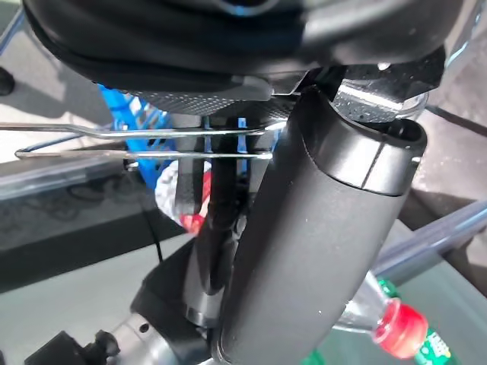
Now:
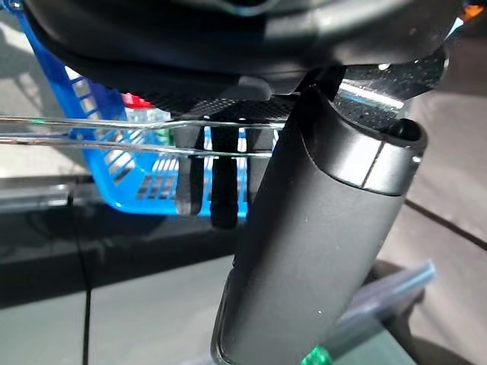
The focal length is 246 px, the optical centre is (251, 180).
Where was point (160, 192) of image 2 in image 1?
hidden
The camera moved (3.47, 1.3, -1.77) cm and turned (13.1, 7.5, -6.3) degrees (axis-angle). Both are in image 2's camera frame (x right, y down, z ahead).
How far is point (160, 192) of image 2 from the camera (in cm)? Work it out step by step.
In image 1: hidden, so can't triangulate
Depth ≈ 39.1 cm
